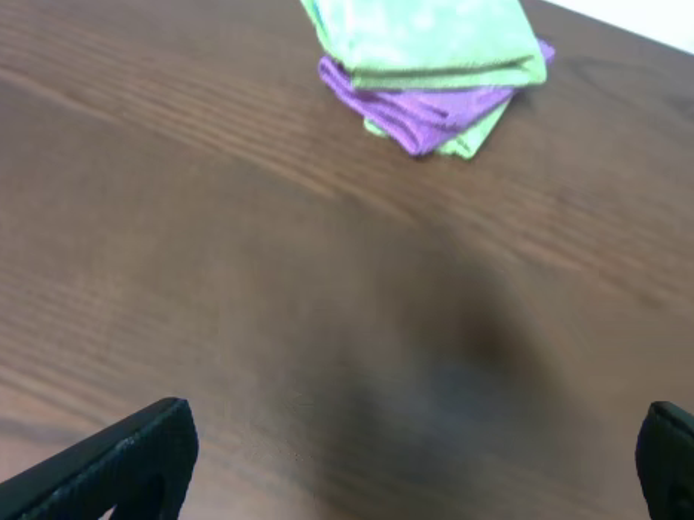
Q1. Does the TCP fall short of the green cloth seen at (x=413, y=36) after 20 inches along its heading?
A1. No.

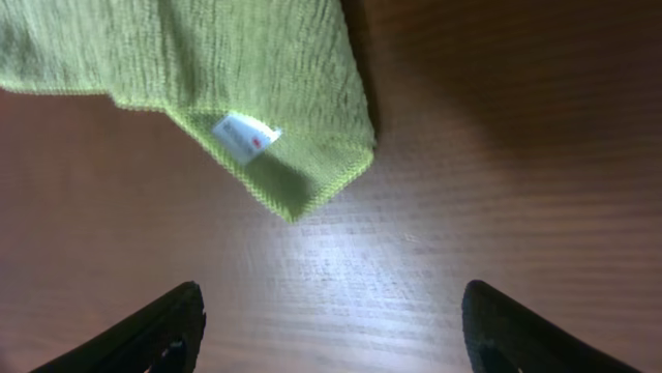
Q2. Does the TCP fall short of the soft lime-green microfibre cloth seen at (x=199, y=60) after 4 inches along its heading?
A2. No.

